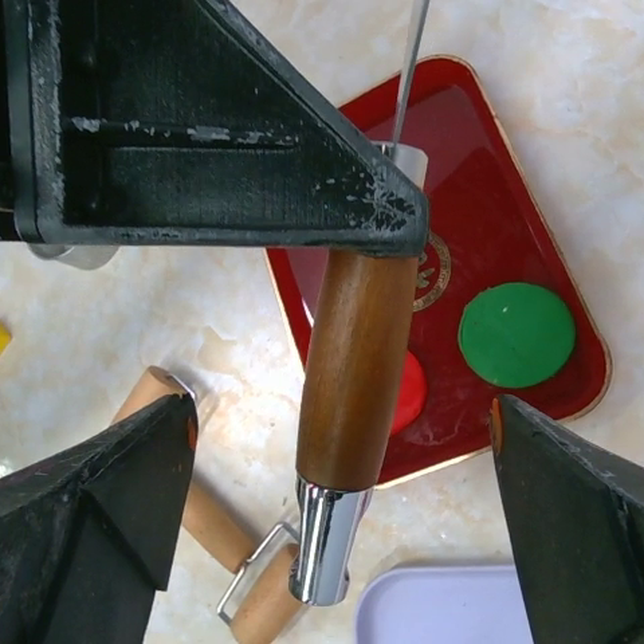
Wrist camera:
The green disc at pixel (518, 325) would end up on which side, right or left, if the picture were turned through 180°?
left

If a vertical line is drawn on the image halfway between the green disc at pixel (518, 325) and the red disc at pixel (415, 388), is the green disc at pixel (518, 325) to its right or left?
right

